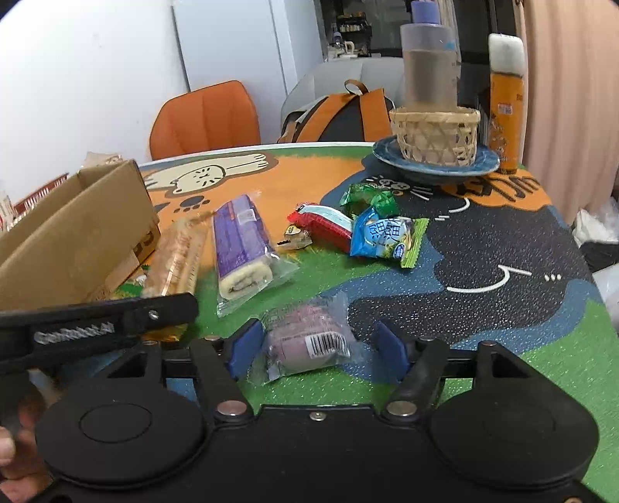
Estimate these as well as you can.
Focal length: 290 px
depth to the purple roll cake at (242, 248) - 0.21 m
the orange bottle at (507, 105) depth value - 0.27 m
the woven basket at (435, 136) compared to the box at (77, 232), nearer - the box
the blue packet at (383, 240) distance to camera - 0.21 m
range to the red packet at (329, 228) - 0.23 m
camera proximity point (228, 210) vs point (227, 476) - point (227, 476)
Euclidean the purple roll cake at (242, 248)–the blue plate at (488, 163) - 0.29 m
camera range to the blue plate at (488, 163) - 0.29 m
